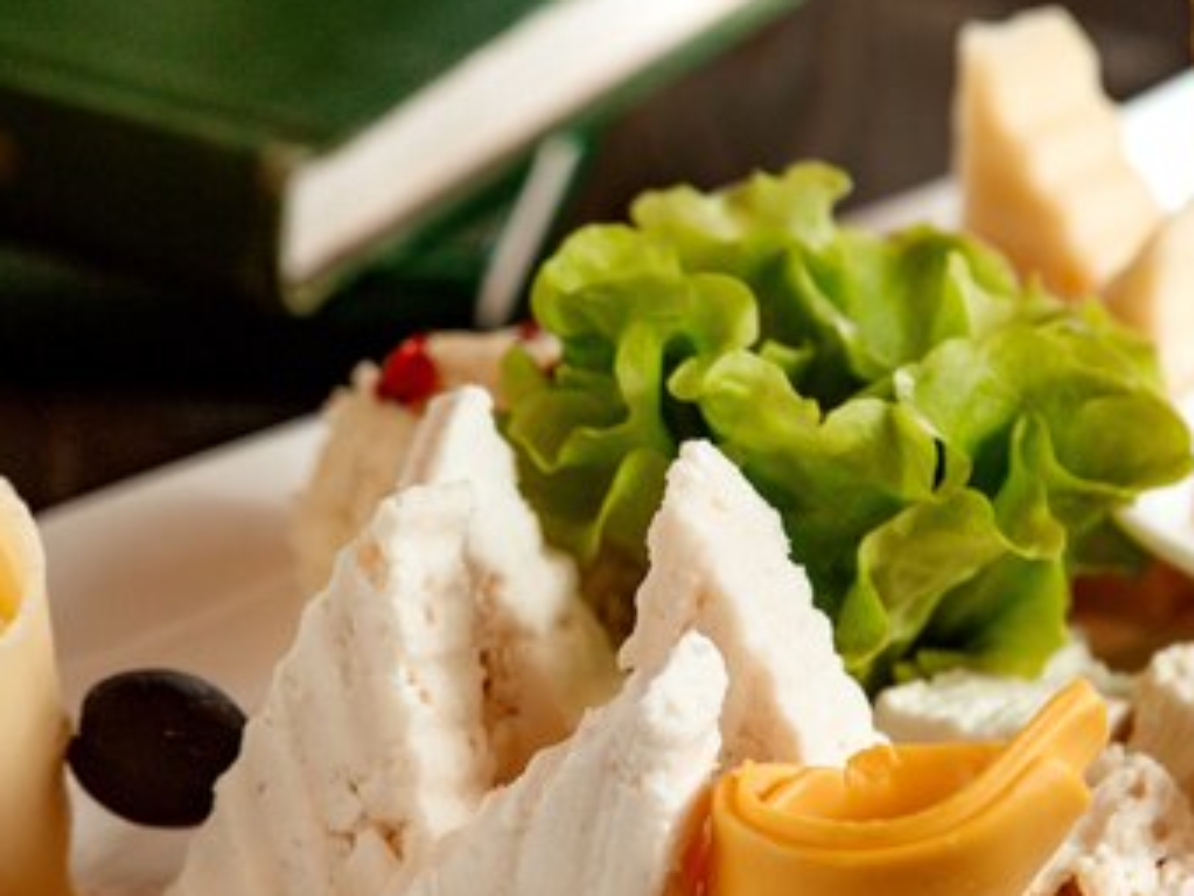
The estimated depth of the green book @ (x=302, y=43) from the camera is 35 inches.
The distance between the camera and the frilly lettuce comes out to 27 inches.
